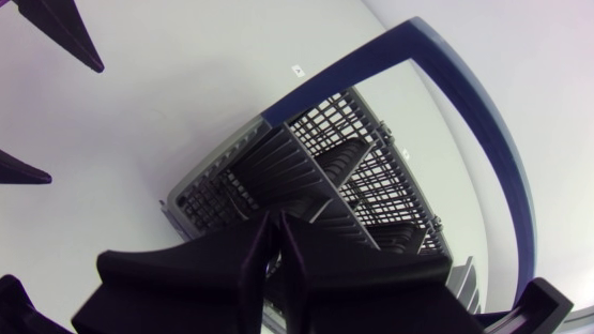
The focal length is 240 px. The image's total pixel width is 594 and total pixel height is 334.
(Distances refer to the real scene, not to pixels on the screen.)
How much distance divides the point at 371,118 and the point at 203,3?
272 mm

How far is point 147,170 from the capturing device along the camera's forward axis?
7.41 inches

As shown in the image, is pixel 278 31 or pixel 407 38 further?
pixel 278 31

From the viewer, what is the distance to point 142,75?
20.1cm

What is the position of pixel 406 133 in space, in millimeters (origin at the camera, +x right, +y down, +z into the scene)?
(203, -60, 416)

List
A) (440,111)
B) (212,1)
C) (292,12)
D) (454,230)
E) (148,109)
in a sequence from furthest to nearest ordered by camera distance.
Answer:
1. (440,111)
2. (454,230)
3. (292,12)
4. (212,1)
5. (148,109)

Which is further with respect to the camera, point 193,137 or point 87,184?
point 193,137

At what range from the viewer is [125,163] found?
17.8 cm

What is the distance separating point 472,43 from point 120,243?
0.70 m

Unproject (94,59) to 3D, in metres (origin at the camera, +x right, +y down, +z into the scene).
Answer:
(-0.100, -0.053, 0.081)

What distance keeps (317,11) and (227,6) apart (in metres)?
0.18

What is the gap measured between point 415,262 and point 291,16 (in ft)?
1.30

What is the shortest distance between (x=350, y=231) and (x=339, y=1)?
496 millimetres

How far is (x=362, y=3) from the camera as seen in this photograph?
0.50m

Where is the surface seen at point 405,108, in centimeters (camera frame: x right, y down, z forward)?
(21.6, -11.2, 43.9)

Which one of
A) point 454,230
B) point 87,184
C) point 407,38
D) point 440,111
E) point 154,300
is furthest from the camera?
point 440,111

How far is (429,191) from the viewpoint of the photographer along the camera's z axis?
41.8cm

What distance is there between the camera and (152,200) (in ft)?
0.61

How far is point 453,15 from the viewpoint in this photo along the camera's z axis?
0.39 m

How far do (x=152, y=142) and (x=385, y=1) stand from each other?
23.73 inches

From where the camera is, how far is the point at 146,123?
19.6cm

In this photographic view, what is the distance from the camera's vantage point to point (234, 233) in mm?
73

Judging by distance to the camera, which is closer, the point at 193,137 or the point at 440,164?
the point at 193,137
